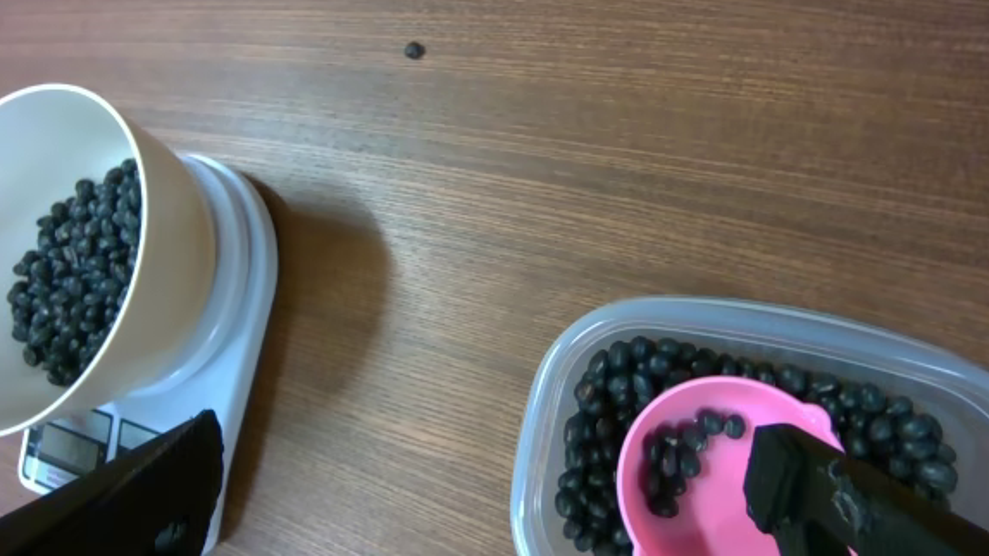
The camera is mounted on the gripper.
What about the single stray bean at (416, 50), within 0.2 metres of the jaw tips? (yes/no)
No
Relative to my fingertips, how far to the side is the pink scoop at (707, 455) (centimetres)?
Right: 8.0 centimetres
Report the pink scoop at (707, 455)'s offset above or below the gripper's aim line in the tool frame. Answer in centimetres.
Down: 8.9 centimetres
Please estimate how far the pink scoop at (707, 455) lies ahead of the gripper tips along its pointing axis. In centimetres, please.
8.7 centimetres
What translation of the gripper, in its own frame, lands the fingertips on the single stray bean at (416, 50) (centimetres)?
Left: 4.8 centimetres, up: 3.9 centimetres, forward: 27.6 centimetres
